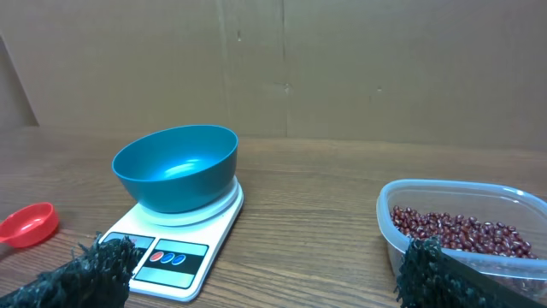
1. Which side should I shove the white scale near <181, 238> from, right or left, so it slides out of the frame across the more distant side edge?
Left
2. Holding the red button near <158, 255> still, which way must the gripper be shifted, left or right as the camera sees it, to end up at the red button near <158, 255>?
Left
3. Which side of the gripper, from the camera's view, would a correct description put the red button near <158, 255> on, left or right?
Left
